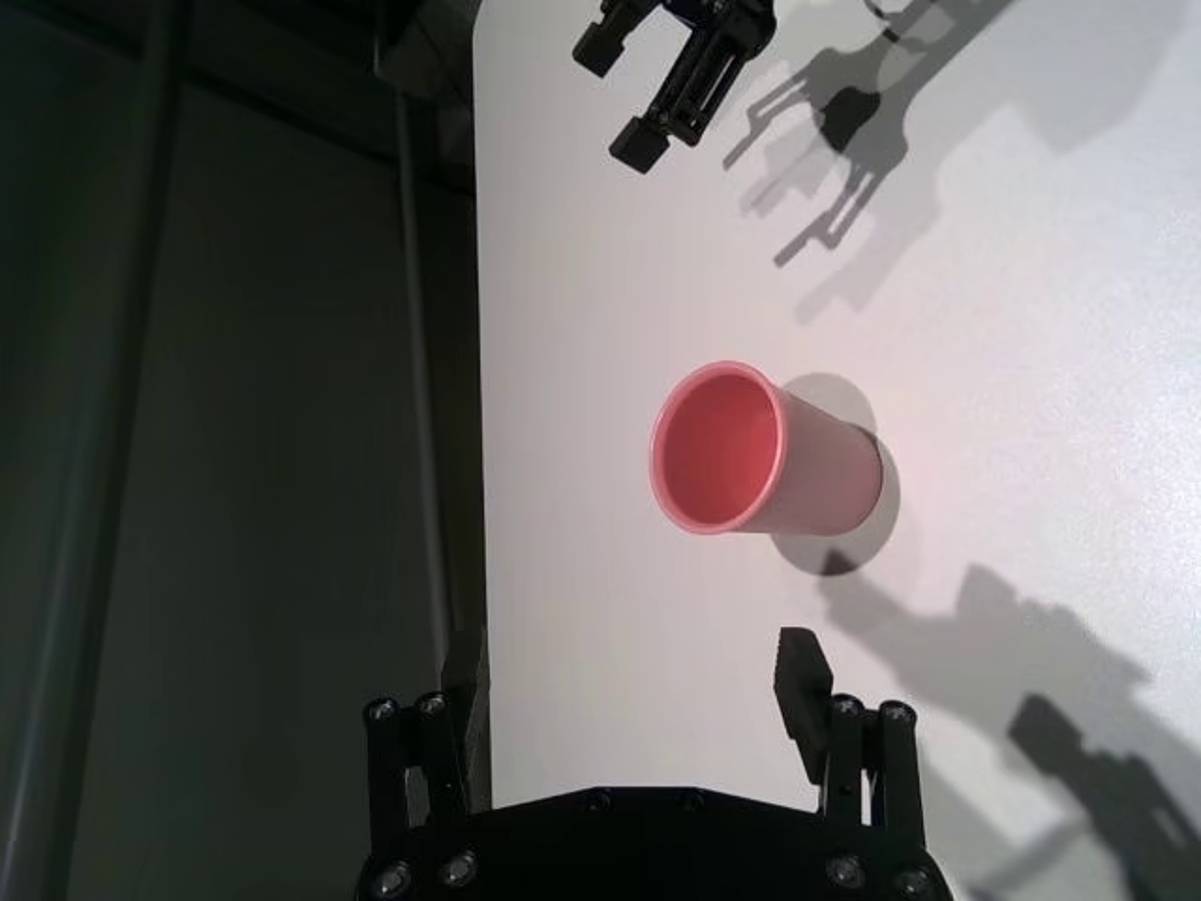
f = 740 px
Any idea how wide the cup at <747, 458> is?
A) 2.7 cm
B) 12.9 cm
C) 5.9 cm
C)
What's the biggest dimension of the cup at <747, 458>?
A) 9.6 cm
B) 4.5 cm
A)
